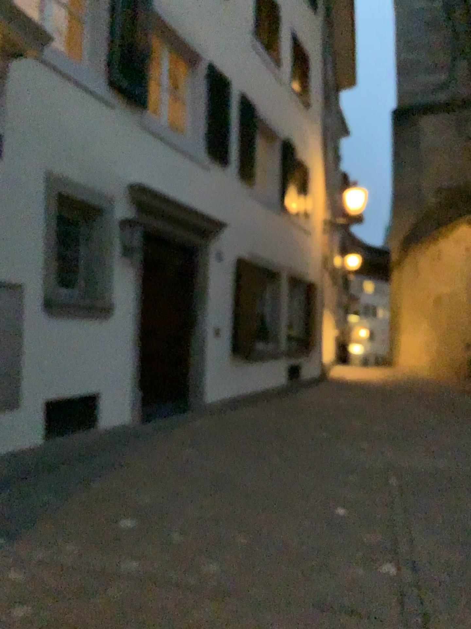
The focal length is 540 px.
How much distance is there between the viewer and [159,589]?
2699 millimetres

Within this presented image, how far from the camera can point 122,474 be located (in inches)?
177

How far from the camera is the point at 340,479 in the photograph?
473cm

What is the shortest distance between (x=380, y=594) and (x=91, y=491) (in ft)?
7.37

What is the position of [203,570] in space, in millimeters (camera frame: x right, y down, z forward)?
(-169, 1432, 2926)

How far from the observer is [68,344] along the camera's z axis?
4.96m

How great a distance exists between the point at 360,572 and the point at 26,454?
2.91m

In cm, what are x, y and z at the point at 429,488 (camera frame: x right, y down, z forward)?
(164, 152, 451)

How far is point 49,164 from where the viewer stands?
4.66 m

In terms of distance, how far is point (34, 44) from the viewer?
310 cm

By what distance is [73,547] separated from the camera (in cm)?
312

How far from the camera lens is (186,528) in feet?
11.4

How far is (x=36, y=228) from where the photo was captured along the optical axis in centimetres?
454

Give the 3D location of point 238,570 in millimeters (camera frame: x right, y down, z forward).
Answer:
(19, 1443, 2947)

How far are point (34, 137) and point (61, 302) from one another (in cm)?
143
